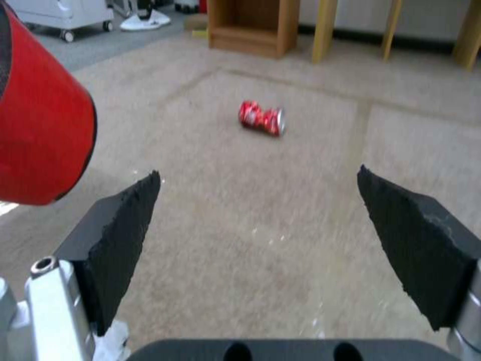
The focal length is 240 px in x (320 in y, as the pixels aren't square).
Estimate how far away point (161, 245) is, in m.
0.423
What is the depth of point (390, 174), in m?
0.557
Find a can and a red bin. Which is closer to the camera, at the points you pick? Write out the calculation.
Can: at (261, 119), depth ~ 66.5 cm
Red bin: at (40, 126), depth ~ 30.7 cm
Comparison: 30.7 < 66.5
Closer to the camera: red bin
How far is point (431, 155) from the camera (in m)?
0.612
